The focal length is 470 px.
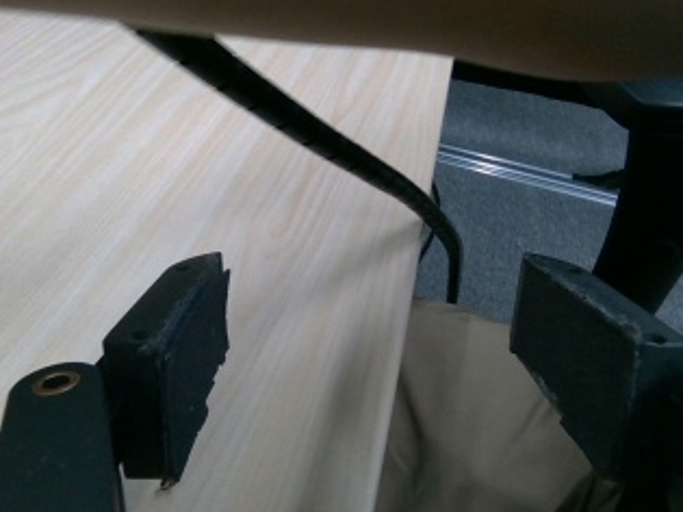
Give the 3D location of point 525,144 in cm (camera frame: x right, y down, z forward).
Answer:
(56.8, -34.5, 146.4)

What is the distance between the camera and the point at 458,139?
1435 mm

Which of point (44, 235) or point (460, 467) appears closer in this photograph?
point (44, 235)

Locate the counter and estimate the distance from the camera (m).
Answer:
(33, 192), 0.233 m

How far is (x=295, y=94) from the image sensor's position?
0.319m

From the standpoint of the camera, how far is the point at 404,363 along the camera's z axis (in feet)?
0.868

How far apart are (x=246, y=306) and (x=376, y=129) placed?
0.515 feet

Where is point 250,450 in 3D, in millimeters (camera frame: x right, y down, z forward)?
(-32, 68, 165)

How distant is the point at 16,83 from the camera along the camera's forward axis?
11.45 inches

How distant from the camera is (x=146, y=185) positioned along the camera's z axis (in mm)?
245

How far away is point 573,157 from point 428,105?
4.283 ft

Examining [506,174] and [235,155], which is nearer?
[235,155]

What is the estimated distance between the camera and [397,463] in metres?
0.238

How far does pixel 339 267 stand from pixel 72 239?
0.412ft

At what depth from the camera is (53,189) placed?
23.5cm

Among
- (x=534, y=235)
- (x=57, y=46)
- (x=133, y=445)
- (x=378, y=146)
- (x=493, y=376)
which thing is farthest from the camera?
(x=534, y=235)

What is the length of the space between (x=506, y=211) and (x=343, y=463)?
3.896 feet

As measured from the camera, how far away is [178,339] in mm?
75
